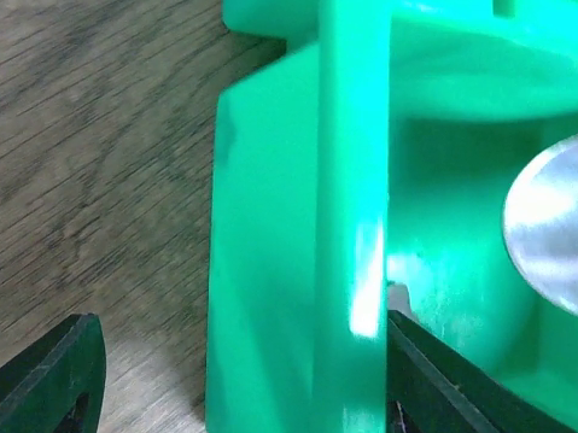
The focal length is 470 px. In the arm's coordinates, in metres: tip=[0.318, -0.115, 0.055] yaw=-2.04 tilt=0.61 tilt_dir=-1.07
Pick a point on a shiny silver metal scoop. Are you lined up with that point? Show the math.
Shiny silver metal scoop: pixel (559, 206)
Where the gripper would land if lowered vertically: (235, 340)
Error right in the picture ≈ 0.095 m
Error up in the picture ≈ 0.025 m
Picture right, in the arm's axes = (cos(yaw), sin(yaw)) = (cos(-2.04), sin(-2.04)) = (-0.452, -0.892)
Picture up, in the arm's axes = (-sin(yaw), cos(yaw)) = (0.892, -0.452)
Move = error right × picture right + error up × picture up = 0.095 × (-0.452, -0.892) + 0.025 × (0.892, -0.452) = (-0.021, -0.096) m
New position = tip + move = (0.318, -0.115) + (-0.021, -0.096) = (0.297, -0.211) m
Length of the move = √((-0.021)² + (-0.096)²) = 0.098 m
Lined up (within 0.02 m)? 0.098 ≥ 0.02, so no
